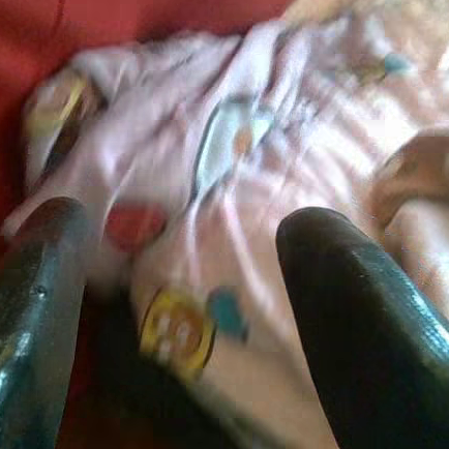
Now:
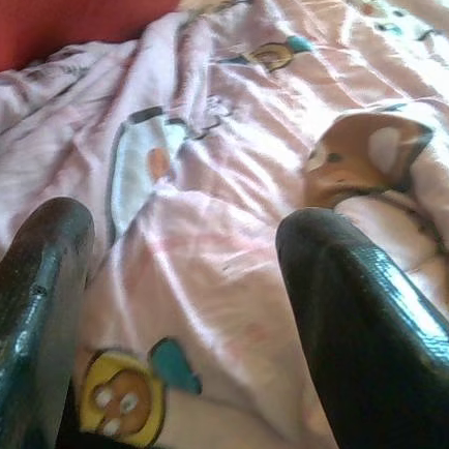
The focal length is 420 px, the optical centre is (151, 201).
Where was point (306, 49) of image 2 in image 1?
[402, 68]
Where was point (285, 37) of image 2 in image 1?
[382, 56]
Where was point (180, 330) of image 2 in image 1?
[238, 282]
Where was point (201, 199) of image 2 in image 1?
[275, 180]
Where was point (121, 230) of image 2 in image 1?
[202, 191]
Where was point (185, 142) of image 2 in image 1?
[270, 130]
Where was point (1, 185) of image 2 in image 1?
[112, 133]
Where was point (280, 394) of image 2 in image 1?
hidden
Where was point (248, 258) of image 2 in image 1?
hidden
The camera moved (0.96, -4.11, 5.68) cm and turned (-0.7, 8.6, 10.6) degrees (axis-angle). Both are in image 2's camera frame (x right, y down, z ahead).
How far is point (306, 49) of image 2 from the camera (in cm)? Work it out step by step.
In image 1: (402, 68)
Lens distortion: small
Without the rotation = (402, 68) rotated by (0.7, -8.6, -10.6) degrees = (298, 36)
Parallax in y = 36 - 49 = -13 px
Pixels from centre = 36 - 201 = -165 px
Depth = (focal length * move down - pixels from centre * move ahead) / parallax = (420 * (-4.11) - (-165) * 5.68) / (-13) = (-1726.2 - (-937.2)) / (-13) = -789 / (-13) = 60.7 cm
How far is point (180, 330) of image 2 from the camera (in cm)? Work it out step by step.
In image 1: (238, 282)
Lens distortion: small
Without the rotation = (238, 282) rotated by (0.7, -8.6, -10.6) degrees = (187, 264)
Parallax in y = 264 - 330 = -66 px
Pixels from centre = 264 - 201 = 63 px
Depth = (focal length * move down - pixels from centre * move ahead) / parallax = (420 * (-4.11) - 63 * 5.68) / (-66) = (-1726.2 - 357.84) / (-66) = -2084.04 / (-66) = 31.6 cm
